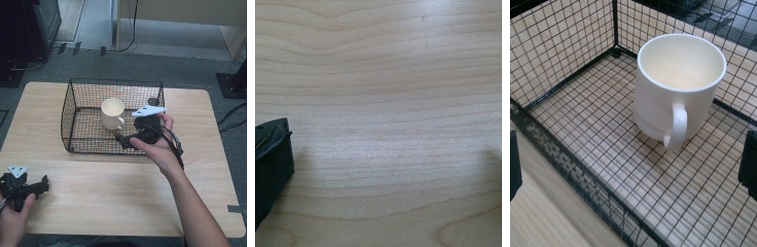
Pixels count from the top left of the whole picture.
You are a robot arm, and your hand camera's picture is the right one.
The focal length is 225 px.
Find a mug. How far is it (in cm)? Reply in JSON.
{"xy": [678, 82], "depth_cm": 26.5}
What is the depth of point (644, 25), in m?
0.41
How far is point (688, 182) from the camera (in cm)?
23.9
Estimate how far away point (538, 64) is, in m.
0.37
